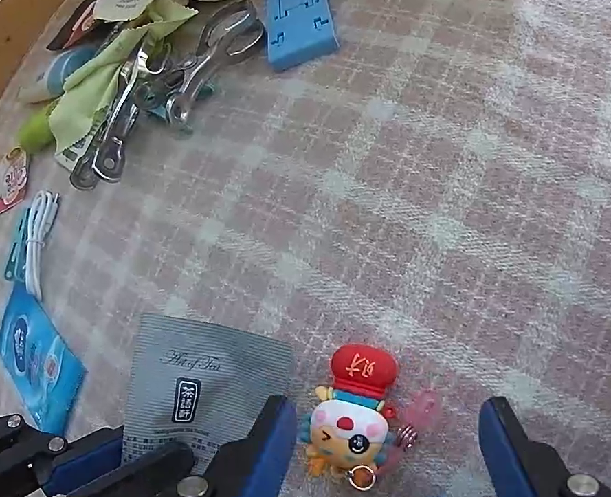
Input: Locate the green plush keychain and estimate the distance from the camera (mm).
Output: No green plush keychain in view, so I can't say.
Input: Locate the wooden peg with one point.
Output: I don't see the wooden peg anywhere in the frame.
Input: What's the camera depth reading for the cartoon doll keychain, in mm?
Output: Depth: 126 mm.
